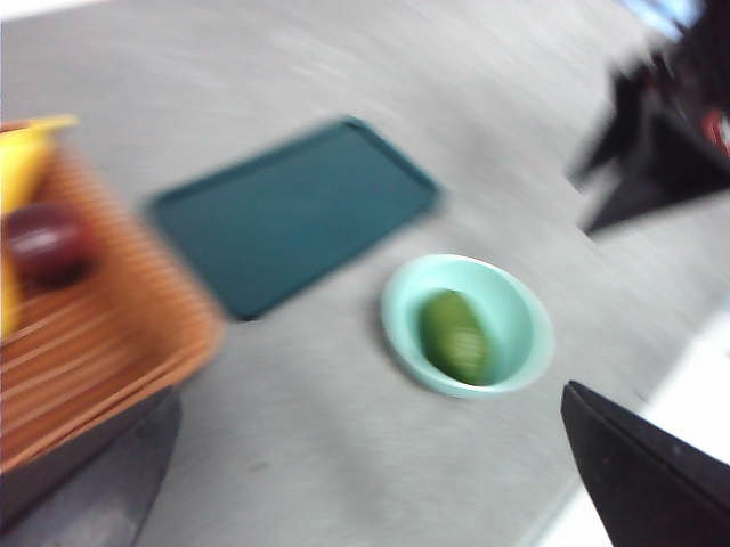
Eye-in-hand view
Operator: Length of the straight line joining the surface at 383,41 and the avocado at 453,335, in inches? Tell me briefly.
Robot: Looks like 19.1 inches.
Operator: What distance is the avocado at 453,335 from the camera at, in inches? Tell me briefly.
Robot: Approximately 15.8 inches.
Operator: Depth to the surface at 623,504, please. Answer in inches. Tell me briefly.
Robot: I'd estimate 3.8 inches.
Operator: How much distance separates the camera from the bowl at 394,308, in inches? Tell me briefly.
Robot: Roughly 16.5 inches.
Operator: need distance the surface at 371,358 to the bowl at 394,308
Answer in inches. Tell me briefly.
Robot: Around 1.8 inches.
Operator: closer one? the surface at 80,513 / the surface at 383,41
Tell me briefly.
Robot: The surface at 80,513 is nearer.
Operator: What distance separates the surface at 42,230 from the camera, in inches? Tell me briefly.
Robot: 14.6 inches.
